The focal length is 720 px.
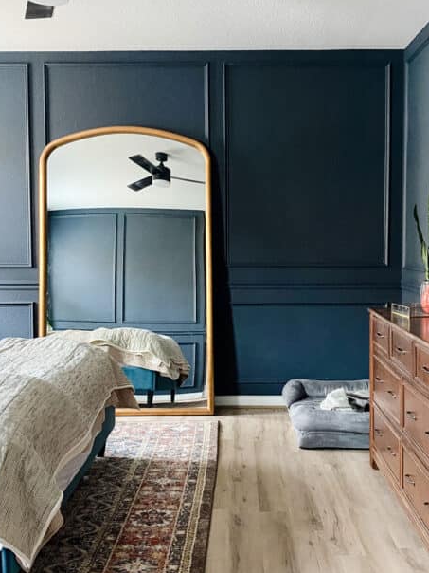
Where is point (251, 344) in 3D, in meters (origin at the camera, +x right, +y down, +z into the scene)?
(0.25, 0.40, 4.94)

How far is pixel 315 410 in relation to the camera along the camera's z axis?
4.09 meters

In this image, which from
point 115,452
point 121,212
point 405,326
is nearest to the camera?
point 405,326

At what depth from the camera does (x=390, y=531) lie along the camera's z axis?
2838 millimetres

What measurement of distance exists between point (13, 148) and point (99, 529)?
2955 mm

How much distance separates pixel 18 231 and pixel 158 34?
1616mm

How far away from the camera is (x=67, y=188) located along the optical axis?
4862 millimetres

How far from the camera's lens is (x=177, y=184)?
15.8ft

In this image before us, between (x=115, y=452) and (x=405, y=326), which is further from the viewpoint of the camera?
(x=115, y=452)

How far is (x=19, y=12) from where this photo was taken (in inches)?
160

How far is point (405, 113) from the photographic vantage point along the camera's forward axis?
477 centimetres

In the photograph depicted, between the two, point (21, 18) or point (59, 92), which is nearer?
point (21, 18)

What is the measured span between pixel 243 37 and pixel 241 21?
1.11ft

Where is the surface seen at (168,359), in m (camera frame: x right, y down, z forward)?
(-0.30, 0.47, 4.67)

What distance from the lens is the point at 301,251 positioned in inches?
192

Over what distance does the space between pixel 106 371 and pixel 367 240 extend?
7.69ft

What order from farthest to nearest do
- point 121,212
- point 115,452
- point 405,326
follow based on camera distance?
1. point 121,212
2. point 115,452
3. point 405,326

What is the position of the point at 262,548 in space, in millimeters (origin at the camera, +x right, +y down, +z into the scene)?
(180, 975, 2696)

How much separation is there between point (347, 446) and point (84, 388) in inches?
68.5

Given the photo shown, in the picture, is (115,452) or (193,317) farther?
(193,317)

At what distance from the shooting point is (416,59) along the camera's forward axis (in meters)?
4.53

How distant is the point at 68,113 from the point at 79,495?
2.72 metres

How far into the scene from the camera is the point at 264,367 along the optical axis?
194 inches
